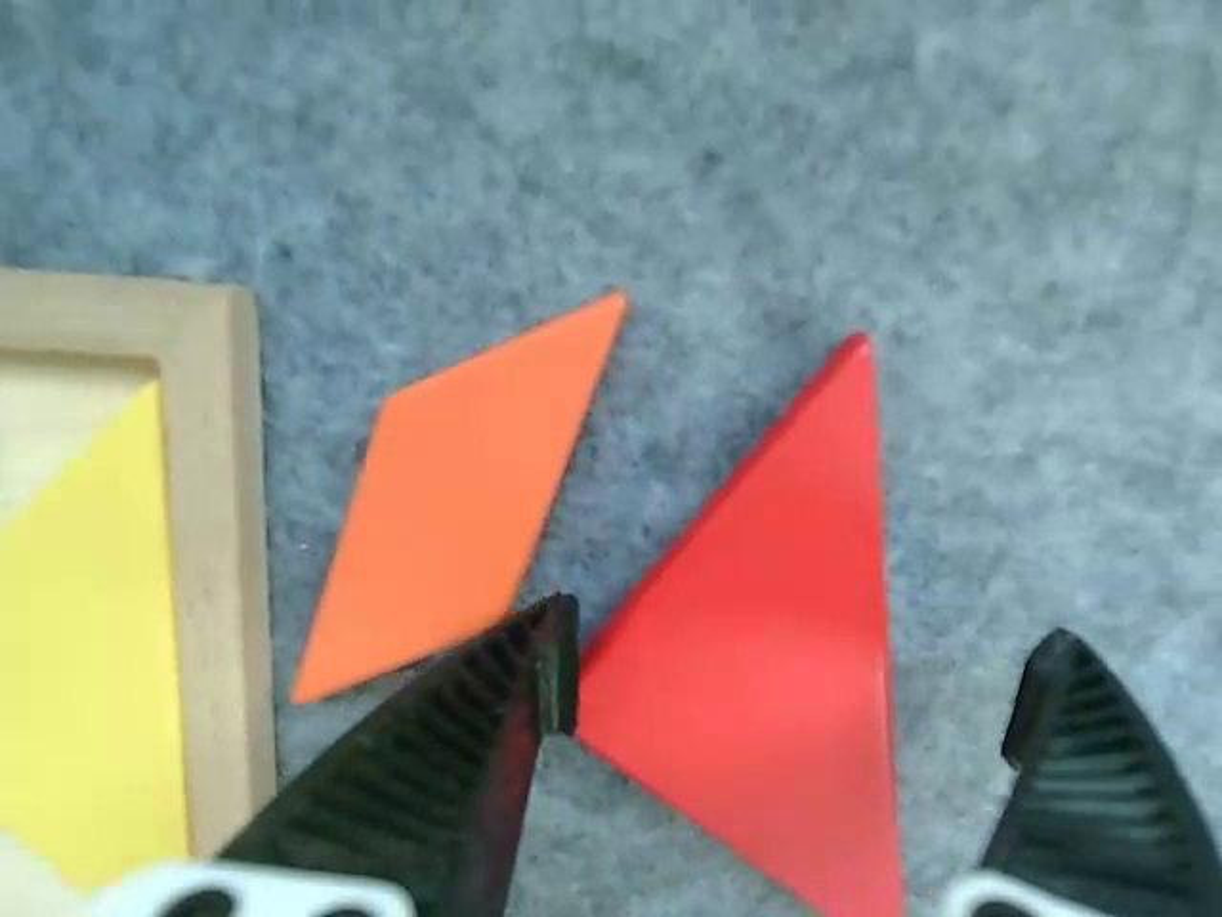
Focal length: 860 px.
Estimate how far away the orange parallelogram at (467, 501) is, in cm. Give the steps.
Real size ≈ 2.6 cm
Opposite edges: (363, 461), (543, 530)
Apparent size = √((543 − 363)² + (530 − 461)²) = 193 px
Depth = focal length × real size / apparent size = 860 × 2.6 / 193 = 11.6 cm
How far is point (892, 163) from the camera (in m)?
0.111
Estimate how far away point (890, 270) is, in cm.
11.4
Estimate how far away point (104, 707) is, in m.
0.124
